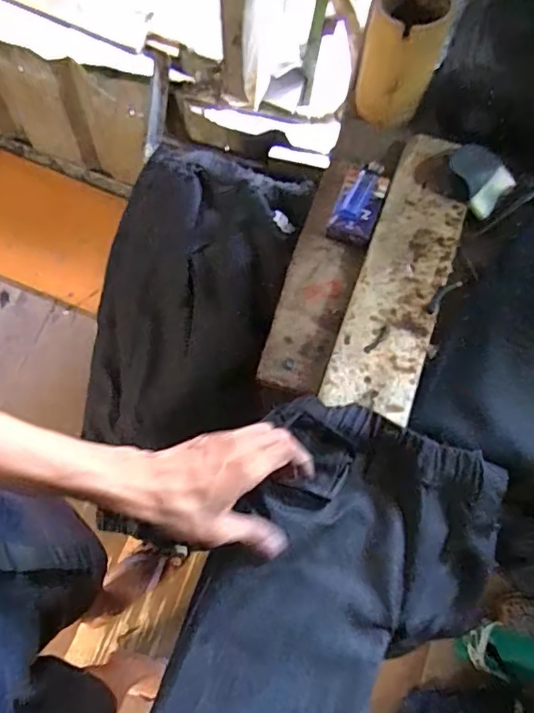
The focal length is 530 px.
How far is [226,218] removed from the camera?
3.086 feet

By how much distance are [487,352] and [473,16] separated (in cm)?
44.7

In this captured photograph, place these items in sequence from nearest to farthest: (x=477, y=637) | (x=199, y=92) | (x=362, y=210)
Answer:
1. (x=362, y=210)
2. (x=477, y=637)
3. (x=199, y=92)

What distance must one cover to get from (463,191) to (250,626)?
0.538 m

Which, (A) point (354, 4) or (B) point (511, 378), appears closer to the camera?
(B) point (511, 378)

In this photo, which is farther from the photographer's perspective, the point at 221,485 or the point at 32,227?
the point at 32,227

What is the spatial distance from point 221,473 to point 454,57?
613 millimetres

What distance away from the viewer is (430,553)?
497 mm

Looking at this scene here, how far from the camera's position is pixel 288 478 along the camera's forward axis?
0.484 meters

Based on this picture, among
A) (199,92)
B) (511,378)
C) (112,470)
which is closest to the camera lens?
(112,470)

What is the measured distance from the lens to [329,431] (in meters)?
0.500

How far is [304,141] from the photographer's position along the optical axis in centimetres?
120.1

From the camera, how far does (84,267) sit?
1.503m

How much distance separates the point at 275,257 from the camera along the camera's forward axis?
975 mm

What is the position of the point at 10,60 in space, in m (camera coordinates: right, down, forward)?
(-0.637, -0.730, 1.352)

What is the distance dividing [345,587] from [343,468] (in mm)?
106

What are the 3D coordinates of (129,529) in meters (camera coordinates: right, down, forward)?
(-0.337, 0.423, 1.273)

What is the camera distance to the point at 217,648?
44.9 centimetres

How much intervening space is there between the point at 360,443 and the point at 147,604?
97.4 centimetres

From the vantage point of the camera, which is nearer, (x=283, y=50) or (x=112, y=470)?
(x=112, y=470)

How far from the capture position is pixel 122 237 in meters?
1.051

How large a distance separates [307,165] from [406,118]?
1.827 feet

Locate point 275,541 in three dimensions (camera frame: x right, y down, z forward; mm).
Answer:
(8, 161, 450)
